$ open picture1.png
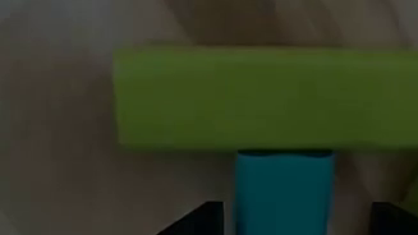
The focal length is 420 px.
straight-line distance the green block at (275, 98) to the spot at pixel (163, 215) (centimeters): 5.0
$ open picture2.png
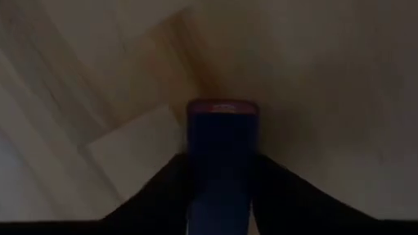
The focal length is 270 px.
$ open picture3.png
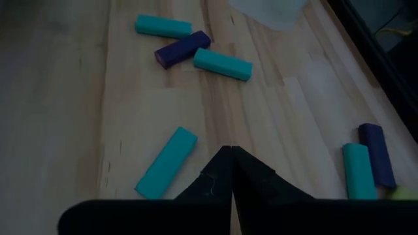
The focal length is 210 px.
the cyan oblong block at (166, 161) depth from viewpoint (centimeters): 20.5
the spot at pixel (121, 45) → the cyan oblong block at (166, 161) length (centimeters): 17.8
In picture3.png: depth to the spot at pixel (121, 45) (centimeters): 28.2
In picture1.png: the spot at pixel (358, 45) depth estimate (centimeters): 10.7
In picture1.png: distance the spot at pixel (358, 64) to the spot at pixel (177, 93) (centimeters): 4.2
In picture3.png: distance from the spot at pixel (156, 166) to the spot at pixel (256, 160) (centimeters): 14.0
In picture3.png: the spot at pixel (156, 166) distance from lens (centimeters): 20.2
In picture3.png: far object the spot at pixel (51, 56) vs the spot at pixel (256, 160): spot at pixel (51, 56)
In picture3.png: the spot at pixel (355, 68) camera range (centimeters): 32.2
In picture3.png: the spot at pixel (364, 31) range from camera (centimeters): 34.5
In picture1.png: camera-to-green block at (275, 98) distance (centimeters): 9.5
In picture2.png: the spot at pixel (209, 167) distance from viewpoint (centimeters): 8.9
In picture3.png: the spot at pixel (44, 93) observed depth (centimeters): 23.5
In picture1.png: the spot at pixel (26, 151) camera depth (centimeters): 11.7
